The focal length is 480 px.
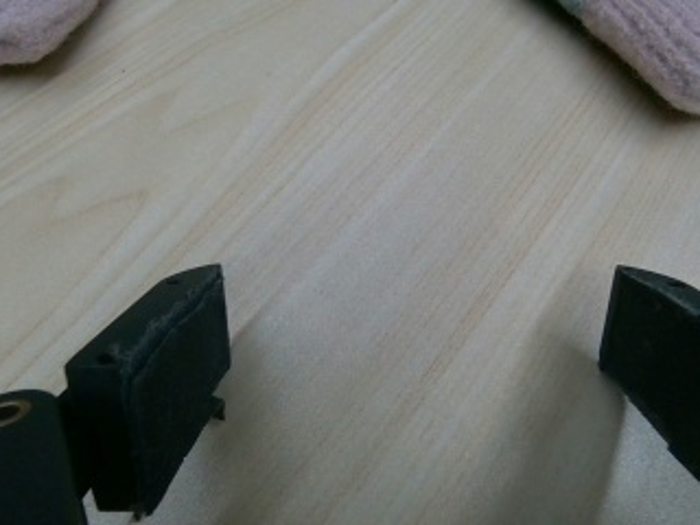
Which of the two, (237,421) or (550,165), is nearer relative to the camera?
(237,421)

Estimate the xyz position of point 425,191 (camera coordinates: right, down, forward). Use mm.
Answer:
(20, -18, 123)

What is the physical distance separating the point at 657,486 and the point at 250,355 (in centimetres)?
8.6

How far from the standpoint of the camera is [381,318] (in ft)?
0.352

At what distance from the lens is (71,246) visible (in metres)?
0.120

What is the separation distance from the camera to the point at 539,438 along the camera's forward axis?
0.307 feet

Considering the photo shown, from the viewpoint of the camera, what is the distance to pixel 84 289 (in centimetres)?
11.4

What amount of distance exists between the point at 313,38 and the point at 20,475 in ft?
0.463

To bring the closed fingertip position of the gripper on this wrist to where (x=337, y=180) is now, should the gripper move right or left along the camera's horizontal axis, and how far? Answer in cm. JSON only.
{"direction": "left", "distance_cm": 1.9}

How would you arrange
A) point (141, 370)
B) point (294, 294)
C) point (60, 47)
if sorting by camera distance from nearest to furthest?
point (141, 370)
point (294, 294)
point (60, 47)

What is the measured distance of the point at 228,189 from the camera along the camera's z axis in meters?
0.126

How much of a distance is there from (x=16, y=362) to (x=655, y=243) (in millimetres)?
150

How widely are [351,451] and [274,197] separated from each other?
0.065 metres

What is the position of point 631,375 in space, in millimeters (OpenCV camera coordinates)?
(50, 20, 81)

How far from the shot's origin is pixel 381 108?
0.137 meters

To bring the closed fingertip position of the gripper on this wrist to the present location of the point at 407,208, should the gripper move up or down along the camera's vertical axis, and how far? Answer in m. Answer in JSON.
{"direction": "up", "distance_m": 0.021}

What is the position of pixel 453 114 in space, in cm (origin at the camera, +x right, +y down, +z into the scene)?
(3.0, -4.3, 13.5)

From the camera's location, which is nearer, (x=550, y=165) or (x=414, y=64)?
(x=550, y=165)

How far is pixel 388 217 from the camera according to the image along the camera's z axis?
12.0cm

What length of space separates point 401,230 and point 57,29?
0.114 meters

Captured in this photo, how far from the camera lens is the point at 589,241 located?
114mm

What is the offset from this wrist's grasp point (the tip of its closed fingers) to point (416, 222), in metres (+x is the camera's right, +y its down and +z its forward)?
(0.001, -0.018, 0.006)

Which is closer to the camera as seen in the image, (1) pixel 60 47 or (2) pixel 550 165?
(2) pixel 550 165

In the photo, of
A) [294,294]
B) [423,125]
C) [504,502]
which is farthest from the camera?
[423,125]

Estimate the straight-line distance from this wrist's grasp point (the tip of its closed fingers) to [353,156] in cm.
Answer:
4.2

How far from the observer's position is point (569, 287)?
0.357ft
